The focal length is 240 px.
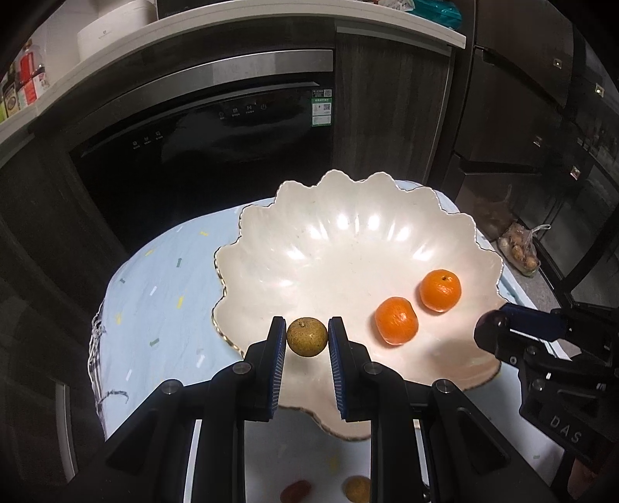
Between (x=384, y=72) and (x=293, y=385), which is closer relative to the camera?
(x=293, y=385)

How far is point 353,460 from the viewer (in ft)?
0.492

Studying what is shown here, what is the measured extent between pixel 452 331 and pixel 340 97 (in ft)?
1.552

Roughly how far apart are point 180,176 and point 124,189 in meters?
0.144

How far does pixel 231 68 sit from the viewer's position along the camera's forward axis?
0.992 ft

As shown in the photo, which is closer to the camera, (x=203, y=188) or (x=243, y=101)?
(x=243, y=101)

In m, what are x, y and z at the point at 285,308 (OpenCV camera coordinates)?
(-0.022, 0.046, 0.237)

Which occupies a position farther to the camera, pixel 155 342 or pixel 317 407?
pixel 155 342

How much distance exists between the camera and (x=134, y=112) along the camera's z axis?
0.956 feet

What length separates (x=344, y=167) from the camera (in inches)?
21.90

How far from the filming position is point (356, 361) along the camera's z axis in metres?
0.086

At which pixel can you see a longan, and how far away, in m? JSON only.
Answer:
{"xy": [308, 336], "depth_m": 0.117}

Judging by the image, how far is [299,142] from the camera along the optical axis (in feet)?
1.548

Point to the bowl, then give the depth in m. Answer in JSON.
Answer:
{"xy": [348, 216], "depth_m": 0.292}

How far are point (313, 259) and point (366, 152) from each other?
402 mm

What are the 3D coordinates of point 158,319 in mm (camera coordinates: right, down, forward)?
(-174, 66, 233)

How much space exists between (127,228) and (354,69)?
25.51 inches

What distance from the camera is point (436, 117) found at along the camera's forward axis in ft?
1.581

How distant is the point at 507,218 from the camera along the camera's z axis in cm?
79.6
